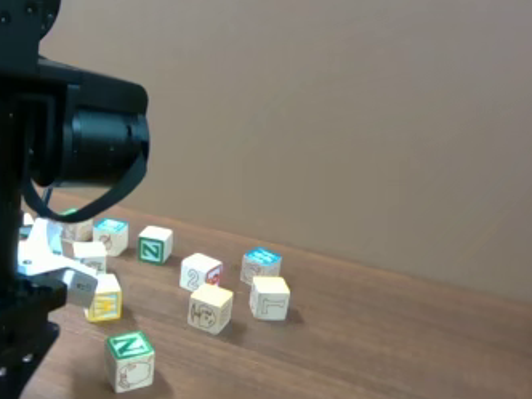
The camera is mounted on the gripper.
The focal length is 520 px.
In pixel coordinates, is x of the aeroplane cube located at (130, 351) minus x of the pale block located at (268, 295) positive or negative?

Negative.

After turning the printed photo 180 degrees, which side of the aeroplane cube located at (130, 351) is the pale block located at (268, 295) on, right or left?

Left.

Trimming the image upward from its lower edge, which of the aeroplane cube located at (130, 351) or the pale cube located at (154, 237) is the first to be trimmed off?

The aeroplane cube.

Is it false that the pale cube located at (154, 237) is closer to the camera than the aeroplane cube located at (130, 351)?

Yes.

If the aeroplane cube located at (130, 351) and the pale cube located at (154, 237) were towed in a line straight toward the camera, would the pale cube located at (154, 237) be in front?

No.

